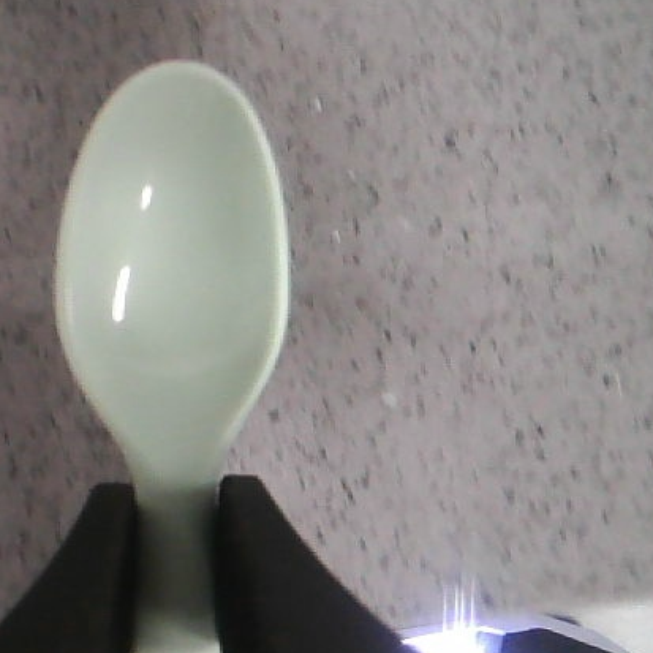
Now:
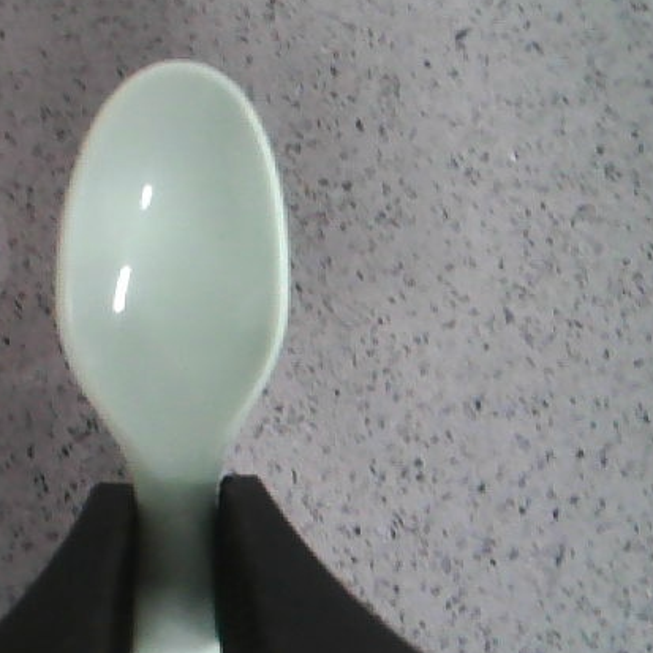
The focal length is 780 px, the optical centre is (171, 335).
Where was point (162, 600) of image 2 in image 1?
moved
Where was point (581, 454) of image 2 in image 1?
out of view
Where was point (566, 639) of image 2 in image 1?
[442, 63]
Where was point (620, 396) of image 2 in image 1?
out of view
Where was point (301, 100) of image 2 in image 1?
out of view
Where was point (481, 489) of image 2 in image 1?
out of view
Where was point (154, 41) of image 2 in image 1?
out of view
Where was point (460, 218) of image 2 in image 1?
out of view
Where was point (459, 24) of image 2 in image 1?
out of view
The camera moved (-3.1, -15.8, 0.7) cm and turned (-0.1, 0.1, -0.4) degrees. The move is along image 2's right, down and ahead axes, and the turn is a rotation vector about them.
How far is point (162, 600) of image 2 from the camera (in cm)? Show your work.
Same point in image 1: it moved, so can't triangulate
Estimated depth ≈ 11.6 cm
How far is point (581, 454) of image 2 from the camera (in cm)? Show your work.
Same point in image 1: out of view, so can't triangulate
Estimated depth ≈ 21.4 cm
